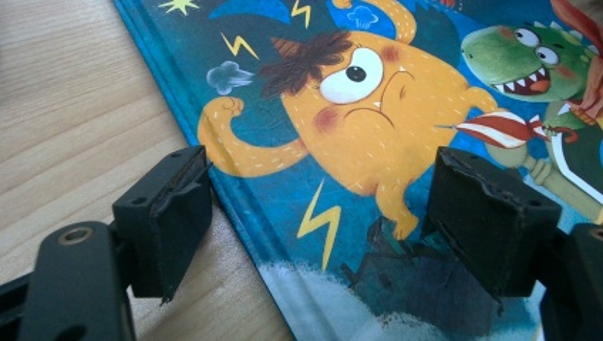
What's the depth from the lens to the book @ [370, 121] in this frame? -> 4.7 inches
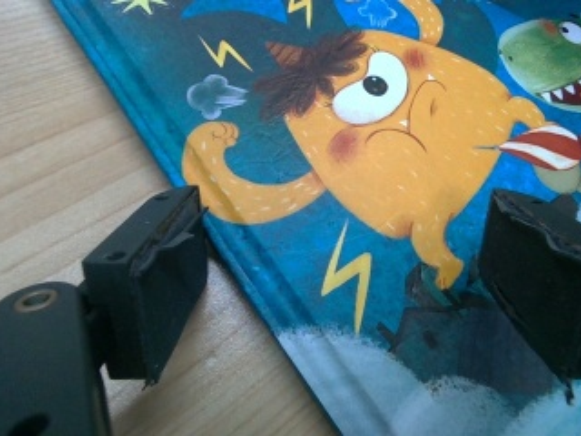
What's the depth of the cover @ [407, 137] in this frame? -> 4.5 inches
